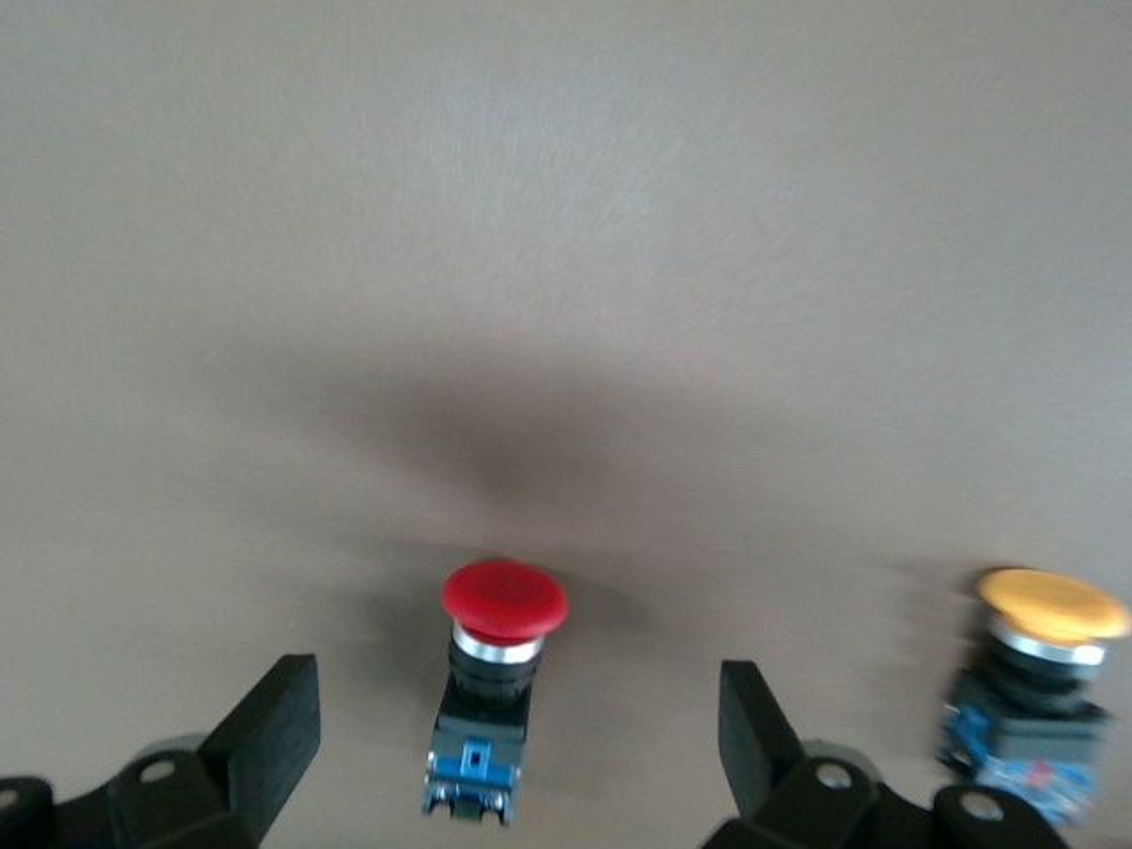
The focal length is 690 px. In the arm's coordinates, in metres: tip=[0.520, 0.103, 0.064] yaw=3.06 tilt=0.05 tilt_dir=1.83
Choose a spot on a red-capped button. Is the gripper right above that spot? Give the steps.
Red-capped button: at (501, 605)
Going straight down, the gripper lands at: (531, 600)
Error right in the picture ~ -0.009 m
Error up in the picture ~ -0.001 m
Picture right, in the arm's axes = (cos(yaw), sin(yaw)) = (cos(3.06), sin(3.06)) = (-0.997, 0.082)
Picture up, in the arm's axes = (-sin(yaw), cos(yaw)) = (-0.082, -0.997)
Move = error right * picture right + error up * picture up = -0.009 * (-0.997, 0.082) + (-0.001) * (-0.082, -0.997) = (0.009, 0.000) m
Target = tip + move = (0.520, 0.103) + (0.009, 0.000) = (0.529, 0.103) m
Length of the move = sqrt(0.009**2 + 0.000**2) = 0.009 m
Lined up (within 0.02 m)? 0.009 < 0.02, so yes
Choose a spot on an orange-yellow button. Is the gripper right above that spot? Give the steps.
Orange-yellow button: at (1051, 612)
Going straight down, the gripper lands at: (531, 600)
Error right in the picture ~ 0.164 m
Error up in the picture ~ -0.010 m
Picture right, in the arm's axes = (cos(yaw), sin(yaw)) = (cos(3.06), sin(3.06)) = (-0.997, 0.082)
Picture up, in the arm's axes = (-sin(yaw), cos(yaw)) = (-0.082, -0.997)
Move = error right * picture right + error up * picture up = 0.164 * (-0.997, 0.082) + (-0.010) * (-0.082, -0.997) = (-0.163, 0.023) m
Target = tip + move = (0.520, 0.103) + (-0.163, 0.023) = (0.357, 0.126) m
Length of the move = sqrt((-0.163)**2 + 0.023**2) = 0.165 m
Lined up (within 0.02 m)? 0.165 >= 0.02, so no
